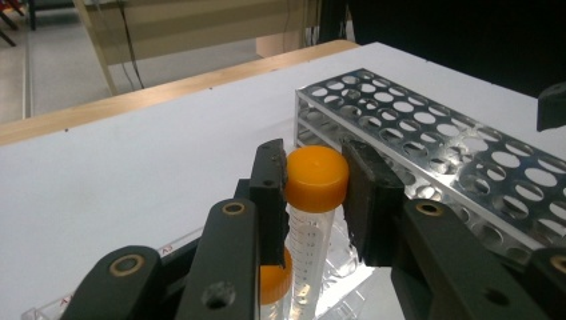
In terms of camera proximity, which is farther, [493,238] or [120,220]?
[120,220]

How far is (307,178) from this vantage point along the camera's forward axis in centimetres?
9.3

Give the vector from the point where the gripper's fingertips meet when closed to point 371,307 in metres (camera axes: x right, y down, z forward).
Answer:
(0.053, 0.103, 0.093)

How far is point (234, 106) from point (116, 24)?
1.230 meters

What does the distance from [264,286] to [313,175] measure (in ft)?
0.118

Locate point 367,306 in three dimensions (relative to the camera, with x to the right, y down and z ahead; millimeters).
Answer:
(60, 104, 206)

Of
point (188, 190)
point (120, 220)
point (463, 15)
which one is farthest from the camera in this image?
point (463, 15)

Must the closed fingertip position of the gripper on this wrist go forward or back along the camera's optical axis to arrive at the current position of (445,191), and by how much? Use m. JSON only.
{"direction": "forward", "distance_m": 0.085}

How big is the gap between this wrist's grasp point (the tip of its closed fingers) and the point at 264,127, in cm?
27.1

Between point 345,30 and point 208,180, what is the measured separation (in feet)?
4.817

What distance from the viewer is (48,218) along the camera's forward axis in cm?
25.9

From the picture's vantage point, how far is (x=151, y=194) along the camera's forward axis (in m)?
0.284

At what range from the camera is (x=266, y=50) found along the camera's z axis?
2.122 m

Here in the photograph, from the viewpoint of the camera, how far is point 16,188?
11.23 inches

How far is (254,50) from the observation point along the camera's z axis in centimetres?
237.8

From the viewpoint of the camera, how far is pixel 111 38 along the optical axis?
1.318 meters

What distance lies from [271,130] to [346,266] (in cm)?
20.0

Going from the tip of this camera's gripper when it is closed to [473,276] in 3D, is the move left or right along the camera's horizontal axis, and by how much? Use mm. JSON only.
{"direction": "right", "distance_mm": 23}

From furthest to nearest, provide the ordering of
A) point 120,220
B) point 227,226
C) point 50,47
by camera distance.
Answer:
point 50,47
point 120,220
point 227,226

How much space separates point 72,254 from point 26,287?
3.3cm

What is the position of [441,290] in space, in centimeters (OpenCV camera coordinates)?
(2.9, 2.3, 5.2)

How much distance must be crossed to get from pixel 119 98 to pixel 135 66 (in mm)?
1110

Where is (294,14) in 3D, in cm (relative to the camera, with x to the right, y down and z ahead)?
(6.5, -85.0, 167.6)

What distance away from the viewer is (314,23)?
1.765 metres

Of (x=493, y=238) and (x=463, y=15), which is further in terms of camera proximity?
(x=463, y=15)

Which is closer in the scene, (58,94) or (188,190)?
(188,190)

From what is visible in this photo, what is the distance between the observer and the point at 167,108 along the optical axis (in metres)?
0.409
